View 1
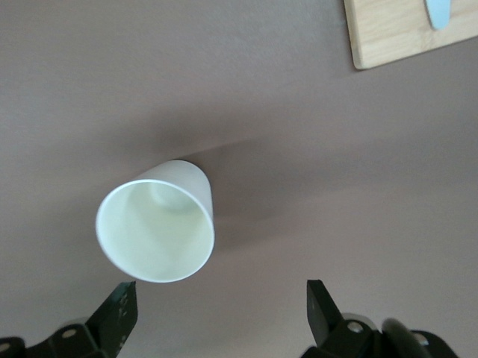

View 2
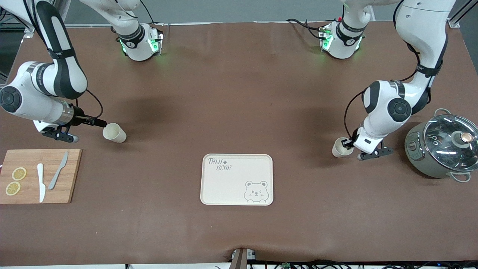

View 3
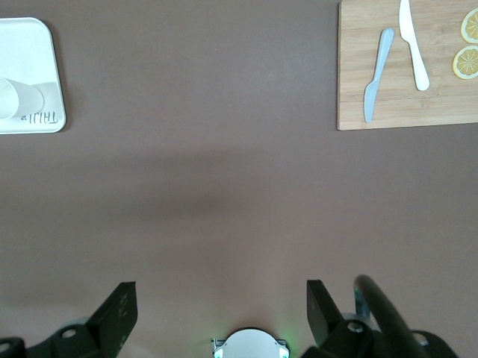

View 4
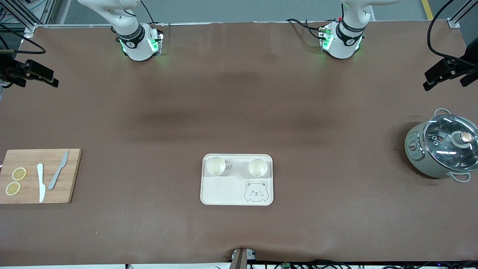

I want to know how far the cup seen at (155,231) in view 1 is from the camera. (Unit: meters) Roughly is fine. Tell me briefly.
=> Close to 0.24 metres.
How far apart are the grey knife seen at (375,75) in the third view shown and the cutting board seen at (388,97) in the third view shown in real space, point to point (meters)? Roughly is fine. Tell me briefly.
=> Somewhere around 0.05 metres.
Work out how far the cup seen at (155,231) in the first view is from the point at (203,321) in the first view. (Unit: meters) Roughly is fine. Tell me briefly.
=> About 0.14 metres.
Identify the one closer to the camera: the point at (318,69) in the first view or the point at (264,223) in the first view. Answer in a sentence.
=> The point at (318,69) in the first view is the nearer one.
